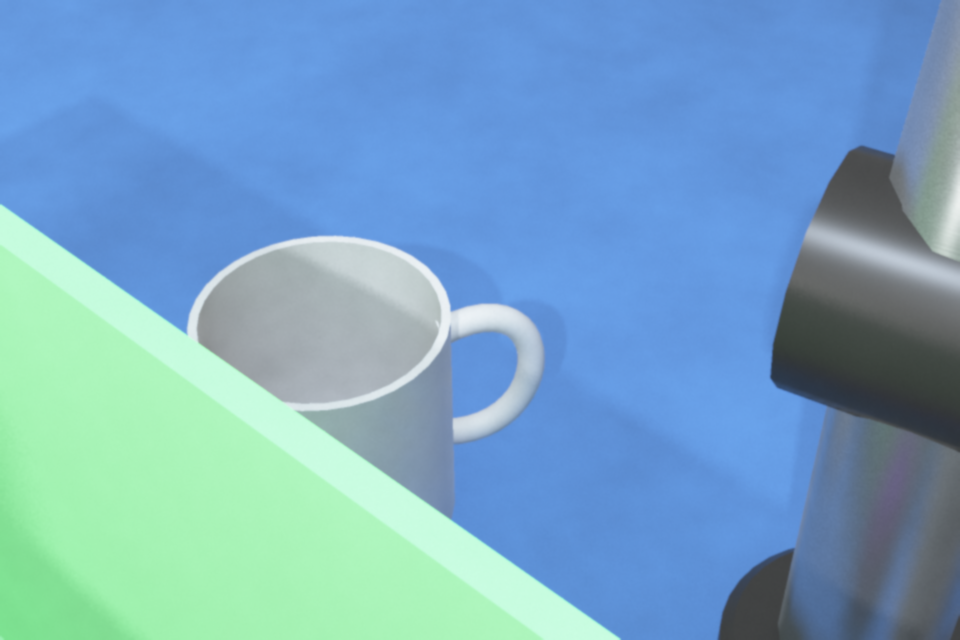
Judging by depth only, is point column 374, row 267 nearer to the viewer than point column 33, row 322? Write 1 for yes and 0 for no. 0
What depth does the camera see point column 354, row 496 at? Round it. 24 cm
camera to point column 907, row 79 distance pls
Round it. 75 cm
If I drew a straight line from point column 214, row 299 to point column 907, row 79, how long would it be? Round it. 43 cm
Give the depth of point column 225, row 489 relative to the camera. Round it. 28 cm
